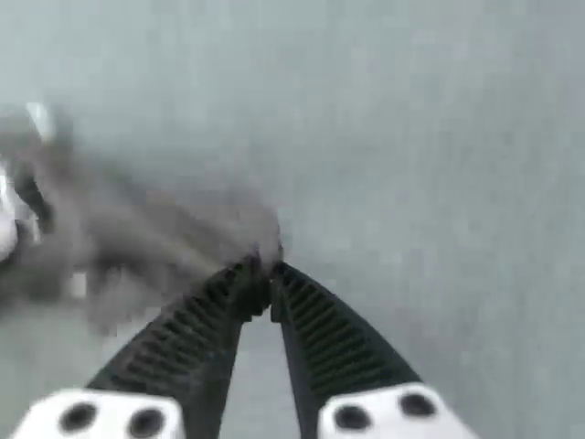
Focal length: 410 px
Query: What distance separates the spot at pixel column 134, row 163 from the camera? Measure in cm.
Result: 27.6 centimeters
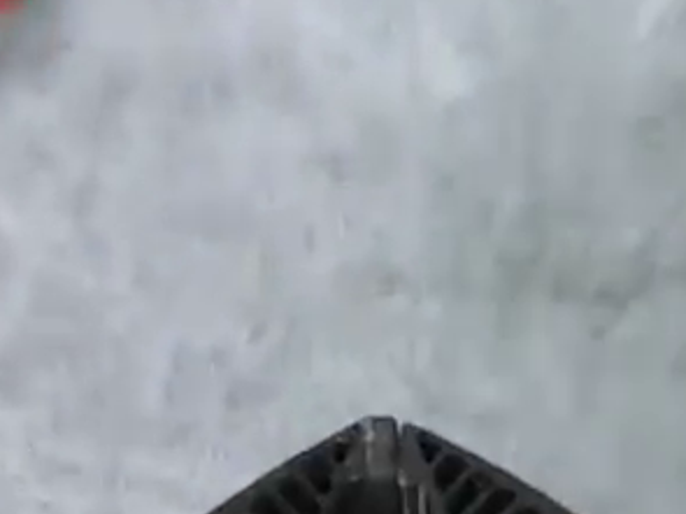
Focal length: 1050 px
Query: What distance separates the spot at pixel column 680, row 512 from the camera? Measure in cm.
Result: 17.6 centimeters
